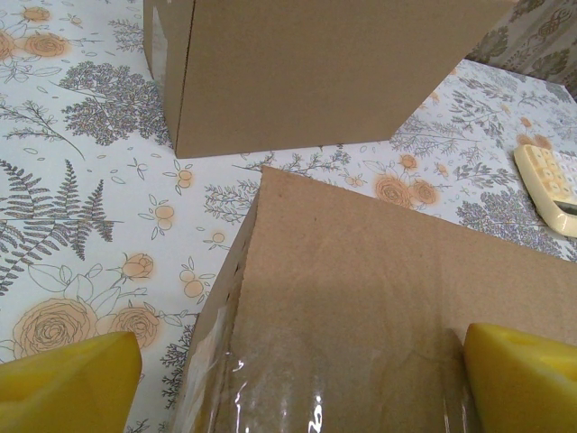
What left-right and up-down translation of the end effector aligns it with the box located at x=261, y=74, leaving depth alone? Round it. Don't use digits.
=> left: two centimetres, up: six centimetres
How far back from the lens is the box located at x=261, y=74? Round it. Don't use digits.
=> twenty-three centimetres
